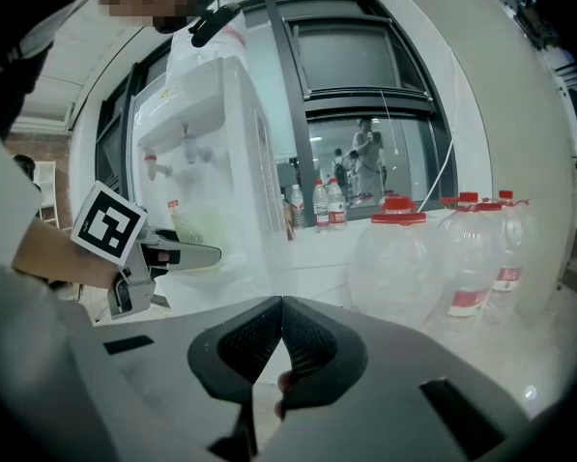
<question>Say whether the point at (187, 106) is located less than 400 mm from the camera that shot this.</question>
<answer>Yes.</answer>
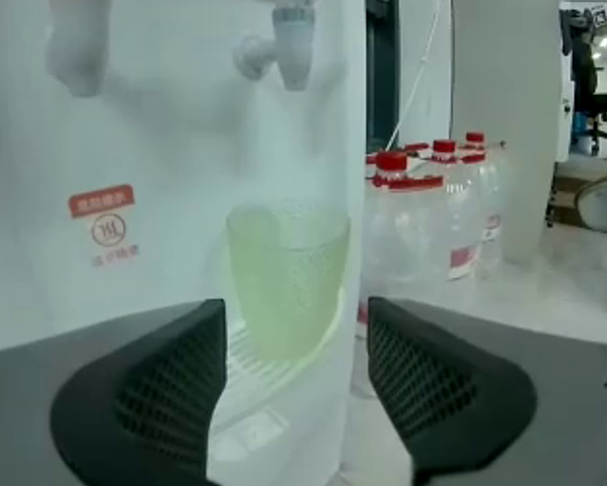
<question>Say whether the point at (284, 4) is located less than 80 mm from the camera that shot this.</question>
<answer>No.</answer>
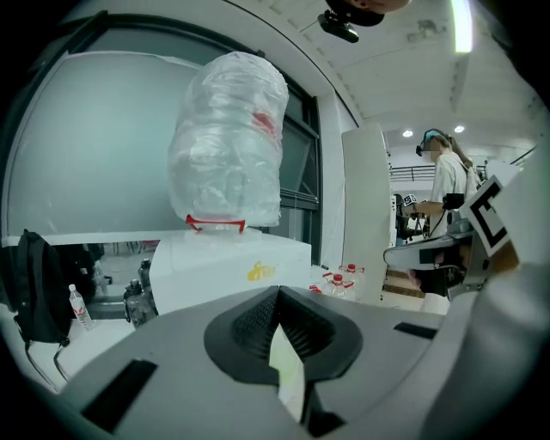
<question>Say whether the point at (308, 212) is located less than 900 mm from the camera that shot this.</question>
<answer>No.</answer>
